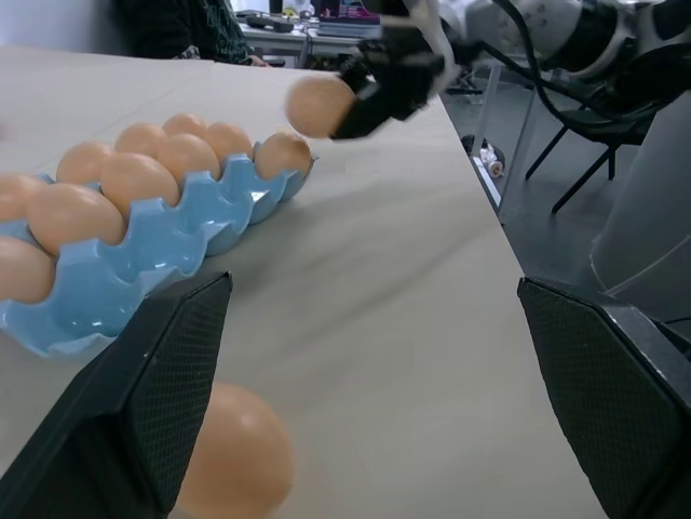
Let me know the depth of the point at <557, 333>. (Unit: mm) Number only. 85
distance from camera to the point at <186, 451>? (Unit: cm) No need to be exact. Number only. 7
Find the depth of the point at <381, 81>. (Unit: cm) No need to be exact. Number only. 30
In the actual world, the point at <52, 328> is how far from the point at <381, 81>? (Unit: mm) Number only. 250
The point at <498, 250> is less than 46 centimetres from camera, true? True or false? True.
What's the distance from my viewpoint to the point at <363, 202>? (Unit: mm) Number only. 343
